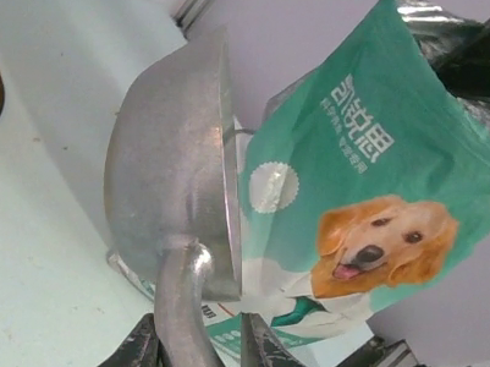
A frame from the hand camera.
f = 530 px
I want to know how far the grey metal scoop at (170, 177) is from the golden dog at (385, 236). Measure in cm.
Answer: approximately 29.6 centimeters
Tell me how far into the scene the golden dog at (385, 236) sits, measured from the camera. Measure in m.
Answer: approximately 0.406 meters
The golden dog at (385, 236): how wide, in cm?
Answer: approximately 10.3 centimeters
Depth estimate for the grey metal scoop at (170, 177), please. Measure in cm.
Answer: approximately 14.8 centimeters
